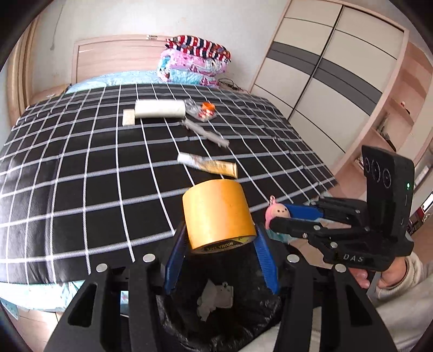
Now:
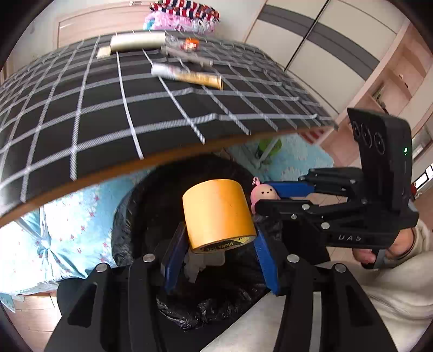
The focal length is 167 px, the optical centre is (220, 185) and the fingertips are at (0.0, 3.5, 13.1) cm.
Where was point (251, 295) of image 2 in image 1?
[252, 333]
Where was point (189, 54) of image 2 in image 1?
[207, 129]
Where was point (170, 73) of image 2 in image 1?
[194, 163]
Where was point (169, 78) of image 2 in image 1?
[192, 167]
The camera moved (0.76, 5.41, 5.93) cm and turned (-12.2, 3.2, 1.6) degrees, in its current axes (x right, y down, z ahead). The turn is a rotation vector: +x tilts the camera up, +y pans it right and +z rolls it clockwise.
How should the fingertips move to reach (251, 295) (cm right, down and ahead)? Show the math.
Match in image 1: (252, 333)
Lens distortion: too large to triangulate
Depth by eye ≈ 20.4 cm
Right of the camera ≈ 4.5 cm
Down from the camera ≈ 16.2 cm
From the fingertips = (right, down, depth) - fingertips = (4.5, 16.2, 20.4) - (0.0, 3.5, 13.1) = (4.5, 12.7, 7.3) cm
Is that point where the fingertips would close? no
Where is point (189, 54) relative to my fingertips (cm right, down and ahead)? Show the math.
Match in image 1: (207, 129)
Lens distortion: too large to triangulate
Depth by eye ≈ 20.1 cm
Right of the camera ≈ -5.0 cm
Down from the camera ≈ -20.8 cm
From the fingertips = (right, down, depth) - fingertips = (-5.0, -20.8, 20.1) - (0.0, 3.5, 13.1) = (-5.0, -24.3, 7.0) cm
Is that point where the fingertips would close? no
